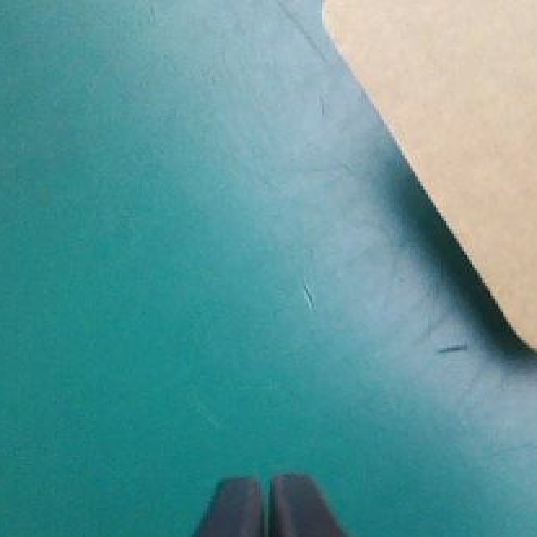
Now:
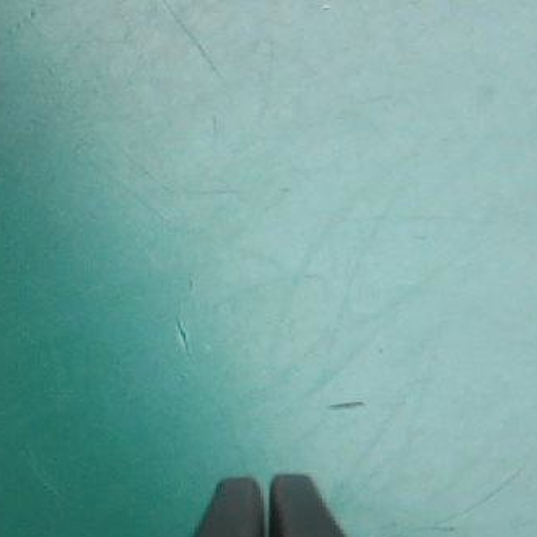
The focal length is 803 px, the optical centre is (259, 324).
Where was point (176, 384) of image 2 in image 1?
[306, 338]
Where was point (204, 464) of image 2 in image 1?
[333, 403]
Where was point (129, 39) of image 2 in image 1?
[239, 28]
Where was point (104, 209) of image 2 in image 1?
[232, 188]
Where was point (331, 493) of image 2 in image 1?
[441, 422]
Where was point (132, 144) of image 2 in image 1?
[251, 127]
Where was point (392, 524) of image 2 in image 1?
[494, 445]
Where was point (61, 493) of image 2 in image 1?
[221, 429]
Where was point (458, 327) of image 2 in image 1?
out of view
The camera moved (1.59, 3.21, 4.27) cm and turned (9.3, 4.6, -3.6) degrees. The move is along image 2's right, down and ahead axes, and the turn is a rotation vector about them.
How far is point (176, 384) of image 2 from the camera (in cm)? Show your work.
In image 1: (306, 338)
Lens distortion: small
Without the rotation = (306, 338) rotated by (-9.3, -4.6, 3.6) degrees = (236, 471)
Disparity in y = 471 − 384 = 87 px
Pixels from centre = 471 − 324 = 147 px
Depth = (focal length × move down − pixels from centre × move ahead) / disparity = (803 × 3.21 − 147 × 4.27) / 87 = (2577.63 − 627.69) / 87 = 1949.94 / 87 = 22.4 cm
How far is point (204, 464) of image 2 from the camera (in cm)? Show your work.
In image 1: (333, 403)
Lens distortion: small
Without the rotation = (333, 403) rotated by (-9.3, -4.6, 3.6) degrees = (260, 540)
Disparity in y = 540 − 464 = 76 px
Pixels from centre = 540 − 324 = 216 px
Depth = (focal length × move down − pixels from centre × move ahead) / disparity = (803 × 3.21 − 216 × 4.27) / 76 = (2577.63 − 922.32) / 76 = 1655.31 / 76 = 21.8 cm
